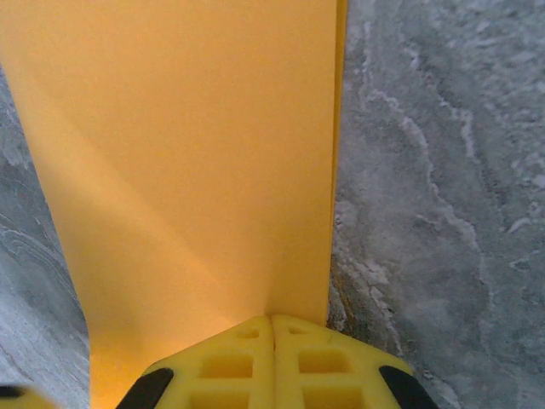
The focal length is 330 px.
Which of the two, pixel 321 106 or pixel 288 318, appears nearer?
pixel 321 106

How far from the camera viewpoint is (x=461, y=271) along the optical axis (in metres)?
0.066

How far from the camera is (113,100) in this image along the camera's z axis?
3.41 inches

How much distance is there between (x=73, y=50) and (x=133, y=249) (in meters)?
0.058

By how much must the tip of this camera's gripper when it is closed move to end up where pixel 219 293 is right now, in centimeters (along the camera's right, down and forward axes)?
(-1.7, -1.0, 0.3)

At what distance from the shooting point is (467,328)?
0.069m

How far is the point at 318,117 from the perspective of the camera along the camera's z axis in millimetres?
66

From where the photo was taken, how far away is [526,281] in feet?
0.201

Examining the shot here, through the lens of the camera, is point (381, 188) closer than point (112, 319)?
Yes

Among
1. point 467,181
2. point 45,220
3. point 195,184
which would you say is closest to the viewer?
point 467,181

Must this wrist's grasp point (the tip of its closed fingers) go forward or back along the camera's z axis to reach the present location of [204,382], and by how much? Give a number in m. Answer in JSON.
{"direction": "back", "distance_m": 0.034}

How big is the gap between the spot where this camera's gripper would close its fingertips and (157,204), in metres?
0.049

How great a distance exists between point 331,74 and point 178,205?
2.06 inches

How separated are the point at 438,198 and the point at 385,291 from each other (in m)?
0.025

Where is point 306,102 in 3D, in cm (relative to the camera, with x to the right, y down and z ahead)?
(0.6, -2.0, 6.6)

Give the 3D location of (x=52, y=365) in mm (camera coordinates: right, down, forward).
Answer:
(-114, 83, 170)

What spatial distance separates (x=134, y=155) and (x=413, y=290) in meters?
0.078

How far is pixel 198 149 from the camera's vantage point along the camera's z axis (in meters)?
0.081

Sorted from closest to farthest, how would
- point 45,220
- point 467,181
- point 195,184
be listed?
point 467,181, point 195,184, point 45,220

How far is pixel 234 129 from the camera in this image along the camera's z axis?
75 millimetres

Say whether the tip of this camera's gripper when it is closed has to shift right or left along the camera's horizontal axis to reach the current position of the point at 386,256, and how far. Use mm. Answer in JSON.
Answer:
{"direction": "right", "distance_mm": 23}

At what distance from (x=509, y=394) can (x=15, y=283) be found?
0.624 ft

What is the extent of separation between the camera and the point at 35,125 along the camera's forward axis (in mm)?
104

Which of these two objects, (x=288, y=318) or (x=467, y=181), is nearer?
(x=467, y=181)

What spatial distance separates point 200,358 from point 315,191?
1.66 inches

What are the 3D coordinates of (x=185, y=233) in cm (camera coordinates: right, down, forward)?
(-2.5, 0.8, 9.3)

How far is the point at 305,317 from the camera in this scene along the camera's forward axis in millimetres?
86
